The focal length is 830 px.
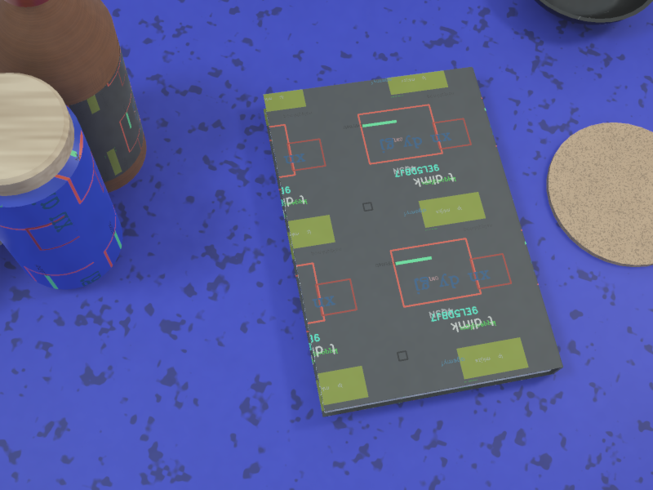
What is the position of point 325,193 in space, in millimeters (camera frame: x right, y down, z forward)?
(-1, -32, 516)

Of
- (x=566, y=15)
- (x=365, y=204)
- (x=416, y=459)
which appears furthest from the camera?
(x=566, y=15)

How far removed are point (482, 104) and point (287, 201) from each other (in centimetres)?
14.7

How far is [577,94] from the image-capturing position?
578mm

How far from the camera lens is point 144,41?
0.570m

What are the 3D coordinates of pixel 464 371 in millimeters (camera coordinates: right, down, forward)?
(80, 73, 480)

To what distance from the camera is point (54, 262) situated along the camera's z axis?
0.454m

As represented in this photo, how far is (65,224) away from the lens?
0.420m

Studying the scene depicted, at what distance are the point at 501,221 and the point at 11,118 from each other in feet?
0.951

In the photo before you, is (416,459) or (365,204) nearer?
(416,459)

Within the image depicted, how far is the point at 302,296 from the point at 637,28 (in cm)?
32.2

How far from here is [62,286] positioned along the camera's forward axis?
1.608ft

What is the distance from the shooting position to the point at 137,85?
55.7 centimetres

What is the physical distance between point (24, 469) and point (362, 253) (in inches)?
8.96

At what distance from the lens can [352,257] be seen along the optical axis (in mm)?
501

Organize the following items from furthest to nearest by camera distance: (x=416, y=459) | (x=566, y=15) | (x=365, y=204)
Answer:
(x=566, y=15) > (x=365, y=204) > (x=416, y=459)

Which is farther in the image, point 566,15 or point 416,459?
point 566,15

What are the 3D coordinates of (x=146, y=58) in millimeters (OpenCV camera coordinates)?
(-122, -126, 565)

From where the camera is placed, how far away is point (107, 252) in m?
0.484

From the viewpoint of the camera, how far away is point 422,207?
1.695 feet

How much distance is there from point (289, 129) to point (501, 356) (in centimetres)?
19.2

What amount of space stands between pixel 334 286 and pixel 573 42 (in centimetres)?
26.0
